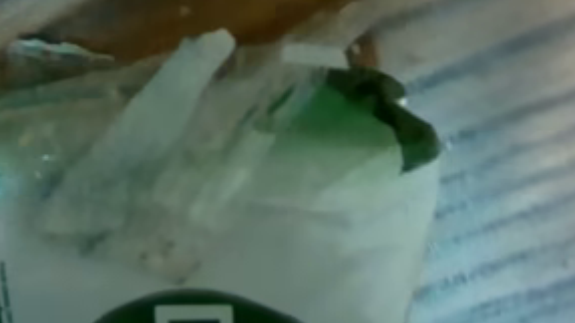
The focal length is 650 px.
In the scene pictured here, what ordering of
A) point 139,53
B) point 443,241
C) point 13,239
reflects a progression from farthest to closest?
point 443,241 > point 139,53 > point 13,239

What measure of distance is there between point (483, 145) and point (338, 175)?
38 millimetres

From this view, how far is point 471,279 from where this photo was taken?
105 mm

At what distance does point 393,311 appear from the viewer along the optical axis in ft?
0.23

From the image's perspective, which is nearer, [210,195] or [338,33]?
[210,195]

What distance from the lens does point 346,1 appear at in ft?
0.26

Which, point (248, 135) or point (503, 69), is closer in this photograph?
point (248, 135)

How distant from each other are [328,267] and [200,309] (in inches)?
0.52

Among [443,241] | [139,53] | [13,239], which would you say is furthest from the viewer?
[443,241]

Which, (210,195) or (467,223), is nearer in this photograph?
(210,195)

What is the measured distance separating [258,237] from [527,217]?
52 millimetres

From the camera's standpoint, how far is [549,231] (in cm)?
10.1

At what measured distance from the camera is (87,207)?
59 mm

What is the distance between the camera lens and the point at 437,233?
10.0cm

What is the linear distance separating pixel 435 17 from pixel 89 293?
5.2cm

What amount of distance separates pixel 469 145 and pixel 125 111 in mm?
50

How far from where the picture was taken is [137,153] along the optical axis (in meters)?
0.06

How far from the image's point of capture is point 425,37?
0.08 m

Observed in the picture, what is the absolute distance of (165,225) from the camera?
2.38 inches

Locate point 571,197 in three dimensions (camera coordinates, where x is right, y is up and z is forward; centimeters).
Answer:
(3.8, -0.5, 9.9)

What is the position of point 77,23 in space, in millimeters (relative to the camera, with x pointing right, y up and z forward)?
(-26, 17, 76)

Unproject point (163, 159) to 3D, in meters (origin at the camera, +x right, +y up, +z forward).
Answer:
(-0.012, 0.000, 0.061)
